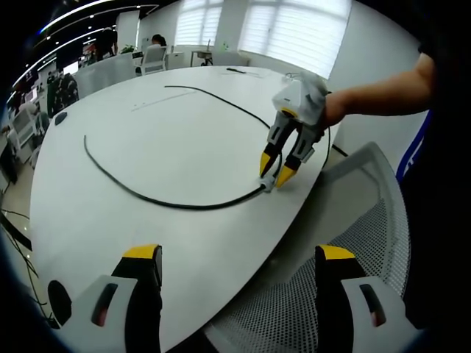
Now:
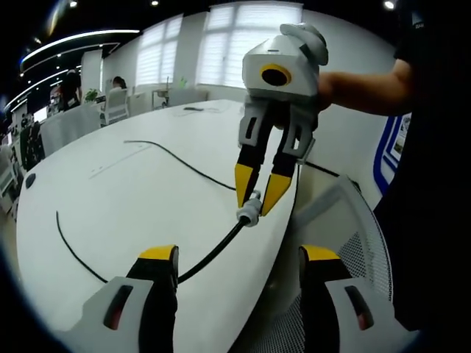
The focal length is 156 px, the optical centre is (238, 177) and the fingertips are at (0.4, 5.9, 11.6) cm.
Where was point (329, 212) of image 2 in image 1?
[357, 172]
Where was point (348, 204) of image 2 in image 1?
[377, 169]
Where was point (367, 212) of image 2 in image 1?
[394, 181]
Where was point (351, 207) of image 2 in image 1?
[379, 173]
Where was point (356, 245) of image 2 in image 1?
[381, 211]
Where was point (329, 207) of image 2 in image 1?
[357, 168]
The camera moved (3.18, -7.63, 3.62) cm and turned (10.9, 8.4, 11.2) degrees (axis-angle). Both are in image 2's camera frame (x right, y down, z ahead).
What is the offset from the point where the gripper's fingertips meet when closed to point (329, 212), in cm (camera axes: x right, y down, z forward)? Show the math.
Same point in image 1: (357, 172)
Lens distortion: too large to triangulate
Depth by eye ≈ 27.6 cm
Right of the camera ≈ 18.8 cm
Down from the camera ≈ 7.1 cm
From the fingertips = (right, down, depth) − fingertips = (18.8, 7.1, 27.6) − (0.4, 5.9, 11.6) = (18.4, 1.2, 16.0) cm
Between the fingers? no
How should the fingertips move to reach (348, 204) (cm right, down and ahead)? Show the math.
Same point in image 1: (377, 169)
Lens distortion: too large to triangulate
Depth by eye ≈ 22.9 cm
Right of the camera ≈ 20.1 cm
Down from the camera ≈ 4.9 cm
From the fingertips = (right, down, depth) − fingertips = (20.1, 4.9, 22.9) − (0.4, 5.9, 11.6) = (19.7, -1.0, 11.3) cm
Between the fingers? no
